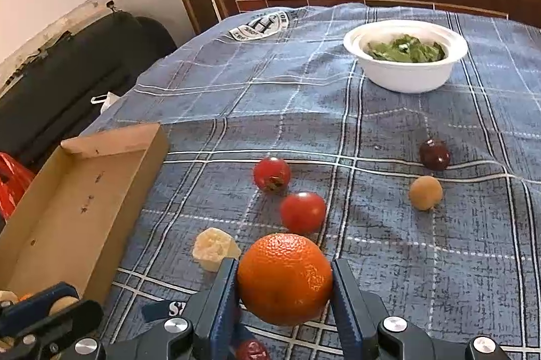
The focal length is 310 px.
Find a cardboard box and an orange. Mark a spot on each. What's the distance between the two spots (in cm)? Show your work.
Cardboard box: pixel (69, 228), depth ≈ 30.1 cm
Orange: pixel (284, 277), depth ≈ 10.1 cm
Offset in the image plane ≈ 25.3 cm
Depth offset = 30.1 − 10.1 = 20.0 cm
Straight-line distance = √(offset in the image plane² + depth offset²) = √(25.3² + 20.0²) = 32.3 cm
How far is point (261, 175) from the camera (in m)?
0.262
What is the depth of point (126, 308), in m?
0.222
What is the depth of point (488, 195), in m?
0.213
